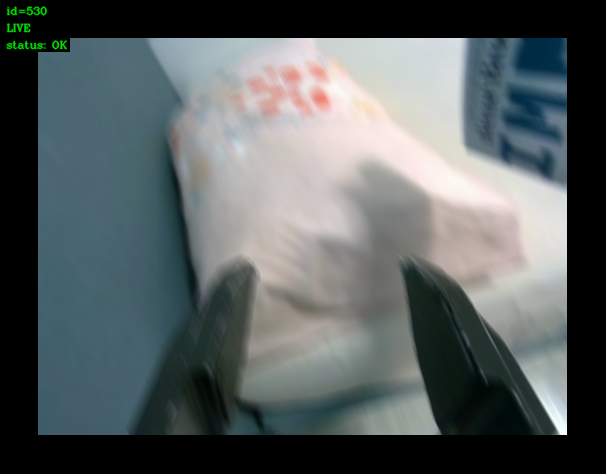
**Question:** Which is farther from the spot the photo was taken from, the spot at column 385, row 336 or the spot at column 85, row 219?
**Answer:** spot at column 385, row 336

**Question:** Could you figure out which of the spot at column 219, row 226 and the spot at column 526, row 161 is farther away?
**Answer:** spot at column 219, row 226

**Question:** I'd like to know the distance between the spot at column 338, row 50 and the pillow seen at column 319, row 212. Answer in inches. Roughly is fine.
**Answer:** 24

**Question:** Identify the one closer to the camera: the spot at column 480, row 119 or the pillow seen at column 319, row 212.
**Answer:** spot at column 480, row 119

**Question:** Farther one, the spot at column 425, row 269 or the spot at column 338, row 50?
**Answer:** spot at column 338, row 50

